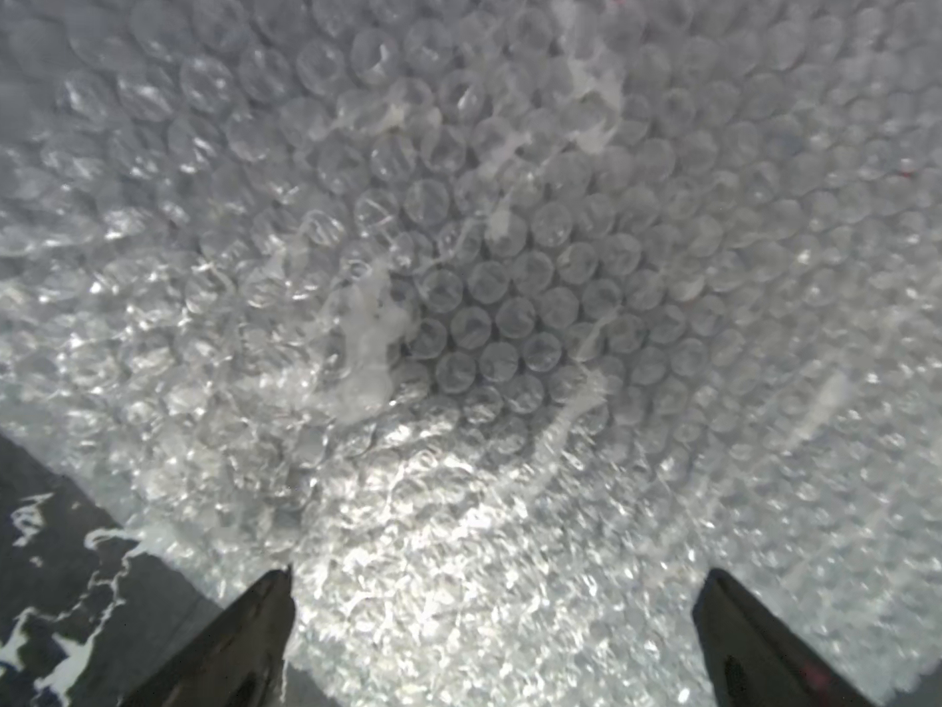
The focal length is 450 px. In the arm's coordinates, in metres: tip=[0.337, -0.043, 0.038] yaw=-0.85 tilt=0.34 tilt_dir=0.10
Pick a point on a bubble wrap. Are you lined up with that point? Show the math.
Bubble wrap: pixel (500, 286)
Going straight down, the gripper lands at: (477, 524)
Error right in the image ≈ 0.007 m
Error up in the image ≈ 0.059 m
Image right, in the arm's axes = (cos(yaw), sin(yaw)) = (cos(-0.85), sin(-0.85)) = (0.660, -0.751)
Image up, in the arm's axes = (-sin(yaw), cos(yaw)) = (0.751, 0.660)
Move = error right · image right + error up · image up = 0.007 · (0.660, -0.751) + 0.059 · (0.751, 0.660) = (0.049, 0.034) m
Target = tip + move = (0.337, -0.043) + (0.049, 0.034) = (0.386, -0.009) m
Distance to move = √(0.049² + 0.034²) = 0.060 m
Lined up (within 0.02 m)? 0.060 ≥ 0.02, so no
